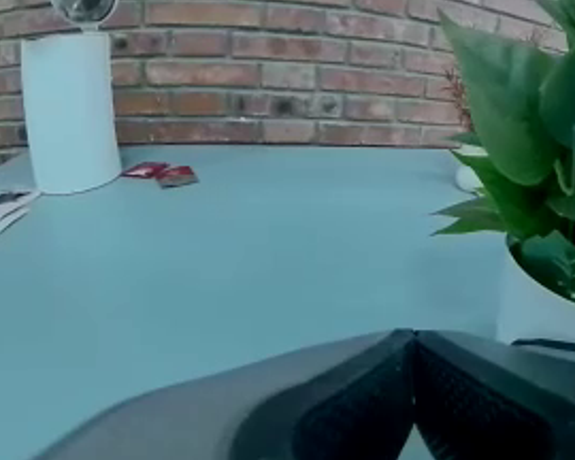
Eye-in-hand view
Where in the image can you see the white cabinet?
Not visible
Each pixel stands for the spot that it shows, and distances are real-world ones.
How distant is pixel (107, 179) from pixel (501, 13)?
Around 851 millimetres
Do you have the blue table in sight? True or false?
True
